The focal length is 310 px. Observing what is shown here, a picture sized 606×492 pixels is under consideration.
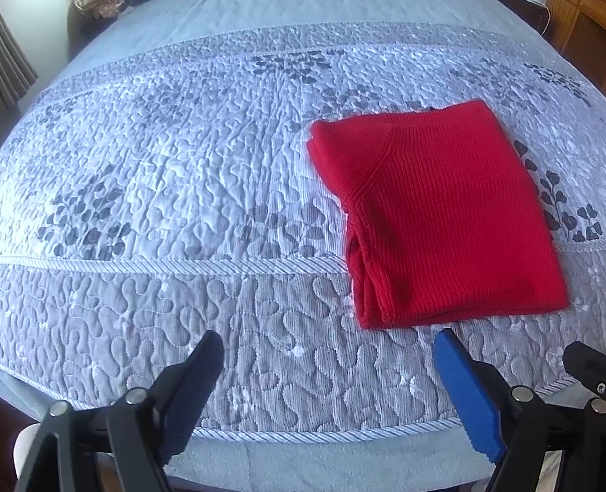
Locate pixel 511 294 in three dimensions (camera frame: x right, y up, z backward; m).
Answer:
(0.194, -0.046, -0.234)

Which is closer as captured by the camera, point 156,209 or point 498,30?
point 156,209

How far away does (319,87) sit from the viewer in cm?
45.1

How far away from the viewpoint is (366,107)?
16.16 inches

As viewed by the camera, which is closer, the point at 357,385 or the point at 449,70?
the point at 357,385

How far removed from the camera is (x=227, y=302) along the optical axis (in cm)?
28.0

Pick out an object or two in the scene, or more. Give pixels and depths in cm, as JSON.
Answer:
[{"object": "quilted bedspread", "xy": [179, 189], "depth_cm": 35.8}, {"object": "red ribbed knit garment", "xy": [437, 215], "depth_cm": 27.4}]

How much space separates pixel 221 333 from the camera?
0.265 metres

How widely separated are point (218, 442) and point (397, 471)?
163 mm

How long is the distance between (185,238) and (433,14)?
0.807 meters

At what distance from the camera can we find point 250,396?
0.239 metres

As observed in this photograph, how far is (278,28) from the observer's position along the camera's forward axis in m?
0.571

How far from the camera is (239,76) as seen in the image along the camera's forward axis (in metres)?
0.492

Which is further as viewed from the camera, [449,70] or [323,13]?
[323,13]

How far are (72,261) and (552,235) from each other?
60.5 cm

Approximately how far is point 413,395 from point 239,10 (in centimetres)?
93.1

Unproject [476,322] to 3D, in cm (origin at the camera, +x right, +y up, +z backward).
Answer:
(16.0, -7.2, -24.4)

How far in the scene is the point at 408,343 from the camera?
0.801 feet
